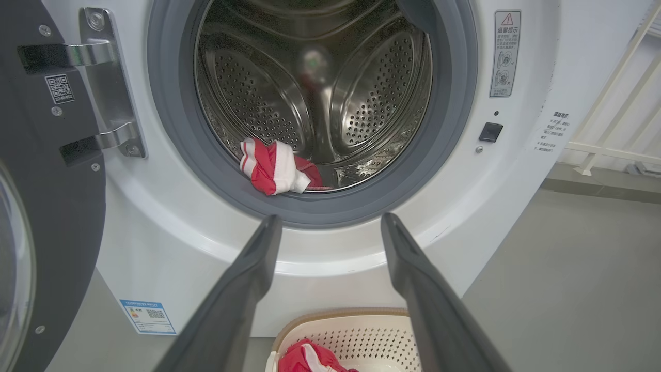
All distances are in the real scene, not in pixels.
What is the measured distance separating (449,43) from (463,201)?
0.657ft

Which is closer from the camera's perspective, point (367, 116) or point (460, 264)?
point (460, 264)

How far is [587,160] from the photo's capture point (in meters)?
1.19

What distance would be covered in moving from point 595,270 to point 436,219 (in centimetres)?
86.0

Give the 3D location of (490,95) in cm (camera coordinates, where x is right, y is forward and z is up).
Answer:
(17.5, 26.5, 9.2)

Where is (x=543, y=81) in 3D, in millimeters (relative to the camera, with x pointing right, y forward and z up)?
(219, 246, 101)

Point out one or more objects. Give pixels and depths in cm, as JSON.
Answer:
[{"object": "QR sticker", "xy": [59, 89], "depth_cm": 17.9}]

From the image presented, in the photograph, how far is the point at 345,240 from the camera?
374 mm

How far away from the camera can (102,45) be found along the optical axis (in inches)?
8.12

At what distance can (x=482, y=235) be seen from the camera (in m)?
0.36

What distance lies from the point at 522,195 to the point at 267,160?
350 millimetres

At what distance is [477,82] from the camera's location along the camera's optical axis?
258 mm

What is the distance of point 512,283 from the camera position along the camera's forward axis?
0.69m

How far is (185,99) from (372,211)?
0.846ft

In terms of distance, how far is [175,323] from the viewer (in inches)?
17.51

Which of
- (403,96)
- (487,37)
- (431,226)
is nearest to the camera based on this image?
(487,37)

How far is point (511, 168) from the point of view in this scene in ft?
0.98
